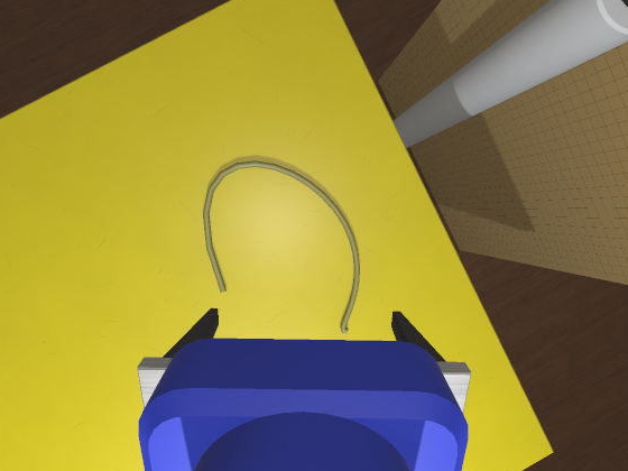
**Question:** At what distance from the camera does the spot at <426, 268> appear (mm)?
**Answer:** Maybe 410 mm.

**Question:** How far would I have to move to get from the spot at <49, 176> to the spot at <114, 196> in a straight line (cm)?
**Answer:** Around 6.4 cm, point to point.

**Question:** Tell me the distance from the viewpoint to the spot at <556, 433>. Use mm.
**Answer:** Approximately 1381 mm.

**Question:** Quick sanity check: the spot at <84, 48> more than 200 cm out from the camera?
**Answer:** no

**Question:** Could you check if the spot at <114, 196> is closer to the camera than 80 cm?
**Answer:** yes

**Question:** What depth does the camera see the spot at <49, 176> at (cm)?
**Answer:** 36.3 cm from the camera.

